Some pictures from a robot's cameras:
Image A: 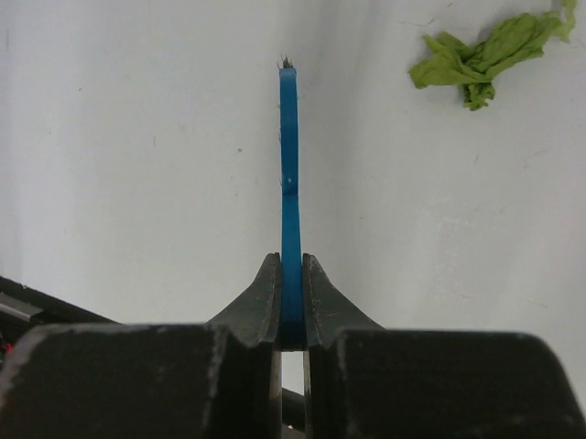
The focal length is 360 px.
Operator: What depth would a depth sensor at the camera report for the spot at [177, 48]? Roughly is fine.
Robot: 38 centimetres
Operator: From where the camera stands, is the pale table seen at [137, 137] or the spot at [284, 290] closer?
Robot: the spot at [284, 290]
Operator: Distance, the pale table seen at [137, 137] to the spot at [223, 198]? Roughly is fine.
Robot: 13 centimetres
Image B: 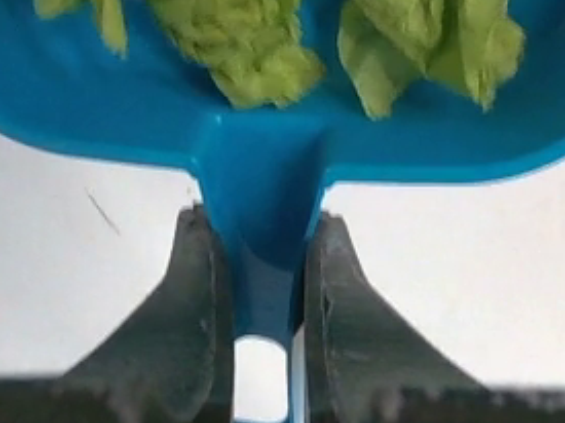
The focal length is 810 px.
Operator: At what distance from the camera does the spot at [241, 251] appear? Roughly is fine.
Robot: 13 centimetres
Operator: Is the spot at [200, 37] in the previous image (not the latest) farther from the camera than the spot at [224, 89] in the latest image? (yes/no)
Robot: yes
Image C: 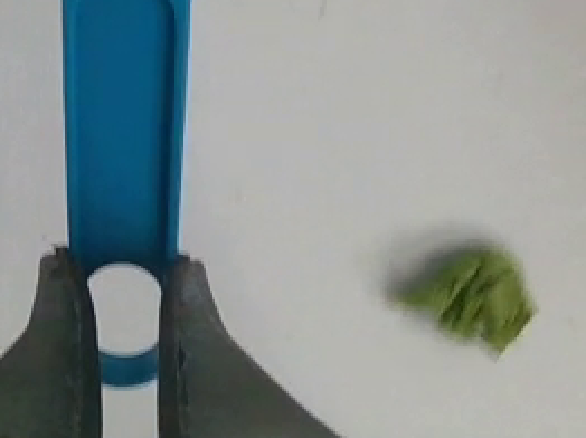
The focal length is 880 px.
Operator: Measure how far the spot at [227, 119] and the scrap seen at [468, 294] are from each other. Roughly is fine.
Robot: 9 centimetres
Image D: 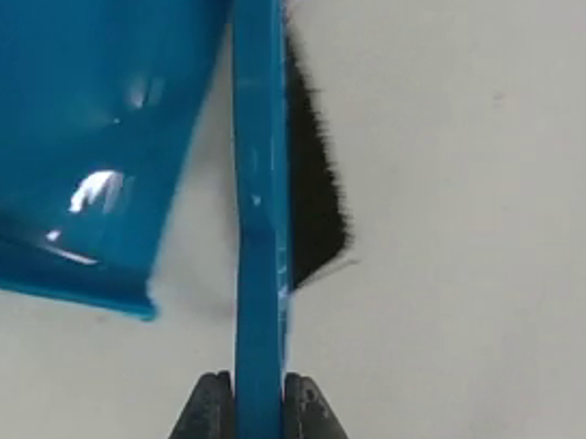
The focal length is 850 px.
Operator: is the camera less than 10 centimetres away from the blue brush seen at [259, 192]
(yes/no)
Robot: no
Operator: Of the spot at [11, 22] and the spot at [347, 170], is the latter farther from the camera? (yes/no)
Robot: yes
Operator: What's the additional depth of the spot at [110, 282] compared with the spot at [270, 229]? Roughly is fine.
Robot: 7 centimetres
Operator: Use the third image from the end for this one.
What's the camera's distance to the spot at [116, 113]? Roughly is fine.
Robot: 13 centimetres
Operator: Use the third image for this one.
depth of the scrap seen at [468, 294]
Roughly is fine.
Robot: 27 centimetres
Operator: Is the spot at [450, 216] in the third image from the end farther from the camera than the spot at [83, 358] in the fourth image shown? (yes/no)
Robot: yes
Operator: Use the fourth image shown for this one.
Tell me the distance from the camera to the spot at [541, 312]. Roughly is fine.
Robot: 29 centimetres
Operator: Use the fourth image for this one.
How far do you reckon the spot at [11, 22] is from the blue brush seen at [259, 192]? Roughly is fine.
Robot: 8 centimetres
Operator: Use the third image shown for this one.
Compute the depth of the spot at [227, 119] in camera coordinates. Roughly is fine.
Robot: 26 centimetres
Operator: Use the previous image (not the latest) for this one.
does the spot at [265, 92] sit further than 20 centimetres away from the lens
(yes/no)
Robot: yes
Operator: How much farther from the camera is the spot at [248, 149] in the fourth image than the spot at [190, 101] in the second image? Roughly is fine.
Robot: 2 centimetres
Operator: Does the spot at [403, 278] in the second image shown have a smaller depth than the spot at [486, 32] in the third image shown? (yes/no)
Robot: no
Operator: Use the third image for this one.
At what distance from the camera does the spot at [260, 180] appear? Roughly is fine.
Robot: 26 centimetres
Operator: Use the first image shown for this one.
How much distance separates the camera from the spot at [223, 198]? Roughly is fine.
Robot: 39 centimetres
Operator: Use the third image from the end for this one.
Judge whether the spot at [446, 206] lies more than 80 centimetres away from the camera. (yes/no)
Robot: no
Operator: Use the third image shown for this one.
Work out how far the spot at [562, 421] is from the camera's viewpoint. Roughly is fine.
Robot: 29 centimetres
